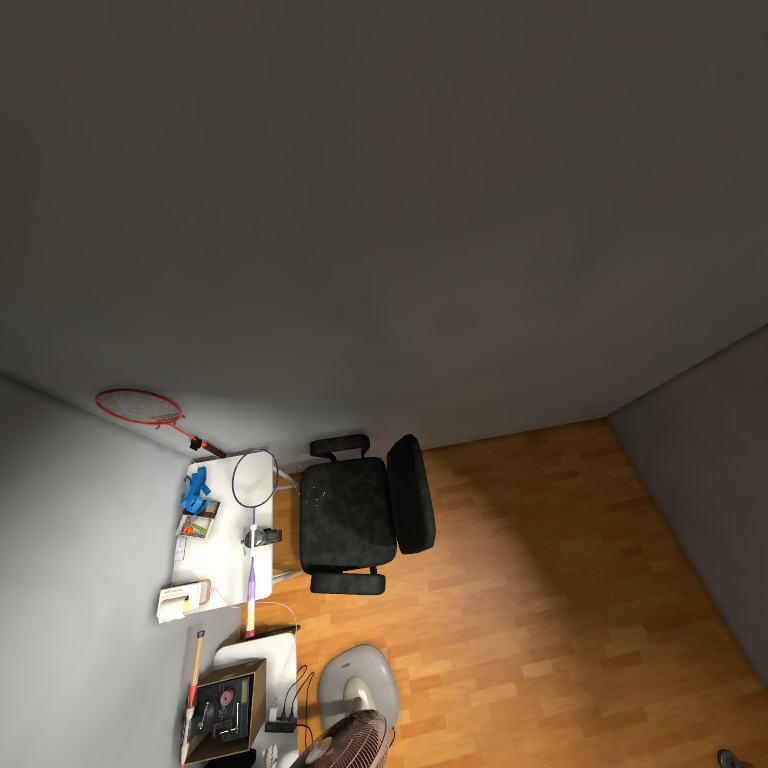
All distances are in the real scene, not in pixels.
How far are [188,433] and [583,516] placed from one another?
93.67 inches

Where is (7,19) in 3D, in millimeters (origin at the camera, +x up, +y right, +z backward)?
(386, -399, -305)

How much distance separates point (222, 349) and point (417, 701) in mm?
1998

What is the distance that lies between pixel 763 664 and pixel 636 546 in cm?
66.5

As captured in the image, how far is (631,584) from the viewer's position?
5.740 ft

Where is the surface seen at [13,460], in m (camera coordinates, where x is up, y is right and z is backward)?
(-0.195, -0.944, -0.735)

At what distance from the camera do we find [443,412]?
1553 mm

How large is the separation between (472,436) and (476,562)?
0.79 metres

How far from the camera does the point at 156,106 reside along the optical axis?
0.38 m

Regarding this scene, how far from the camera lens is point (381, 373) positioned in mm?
1080

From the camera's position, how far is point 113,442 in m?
1.03

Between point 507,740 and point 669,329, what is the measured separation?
2100mm

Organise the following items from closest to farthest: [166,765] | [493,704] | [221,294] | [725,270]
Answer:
[221,294], [725,270], [166,765], [493,704]

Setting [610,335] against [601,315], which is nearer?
[601,315]

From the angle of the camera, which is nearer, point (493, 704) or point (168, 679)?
point (168, 679)

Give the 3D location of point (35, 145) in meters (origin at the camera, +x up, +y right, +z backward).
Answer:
(0.324, -0.473, -0.391)

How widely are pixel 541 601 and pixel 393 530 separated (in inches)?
41.64

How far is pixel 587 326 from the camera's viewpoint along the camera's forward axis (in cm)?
105.1

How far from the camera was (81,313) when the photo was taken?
629mm

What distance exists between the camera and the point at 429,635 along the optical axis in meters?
1.64

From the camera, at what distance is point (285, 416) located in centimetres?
125.1

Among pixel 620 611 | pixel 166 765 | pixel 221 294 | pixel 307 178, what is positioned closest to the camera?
pixel 307 178
